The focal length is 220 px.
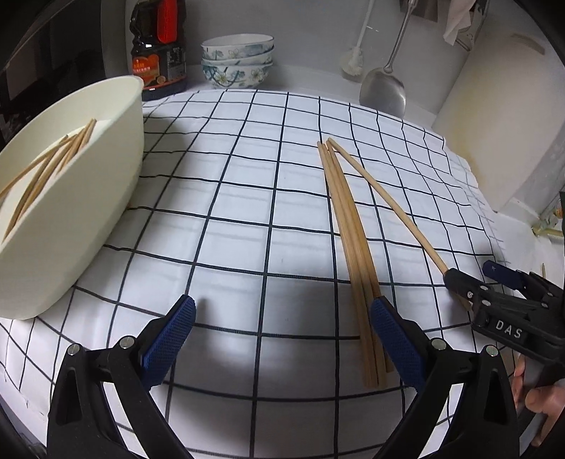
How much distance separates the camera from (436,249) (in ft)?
0.575

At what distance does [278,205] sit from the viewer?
17.5cm

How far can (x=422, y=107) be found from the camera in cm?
37.9

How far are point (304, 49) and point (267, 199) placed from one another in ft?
1.154

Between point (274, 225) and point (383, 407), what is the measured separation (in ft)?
0.493

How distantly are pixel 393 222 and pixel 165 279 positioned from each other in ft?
0.630

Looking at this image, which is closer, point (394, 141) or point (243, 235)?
point (243, 235)

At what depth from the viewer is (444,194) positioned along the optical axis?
0.750 feet

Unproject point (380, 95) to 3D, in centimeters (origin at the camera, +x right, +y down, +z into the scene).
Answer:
(16.5, -22.8, 29.4)

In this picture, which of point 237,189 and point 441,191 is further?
point 441,191

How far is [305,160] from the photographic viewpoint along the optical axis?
0.215m

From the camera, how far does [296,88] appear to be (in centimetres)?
36.5

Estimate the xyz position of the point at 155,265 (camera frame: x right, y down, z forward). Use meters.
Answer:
(-0.085, 0.024, 0.127)

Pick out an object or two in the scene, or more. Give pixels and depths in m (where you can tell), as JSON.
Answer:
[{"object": "brush", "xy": [353, 63], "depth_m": 0.313}, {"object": "cream tub", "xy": [105, 183], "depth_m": 0.100}, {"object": "single chopstick", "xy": [390, 200], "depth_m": 0.200}, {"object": "checked cloth", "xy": [241, 218], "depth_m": 0.161}, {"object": "dark sauce bottle", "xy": [159, 51]}]

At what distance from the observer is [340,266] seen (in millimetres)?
149

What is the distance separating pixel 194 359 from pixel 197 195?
122 millimetres

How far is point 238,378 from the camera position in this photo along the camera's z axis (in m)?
0.098

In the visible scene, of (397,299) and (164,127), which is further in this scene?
(164,127)
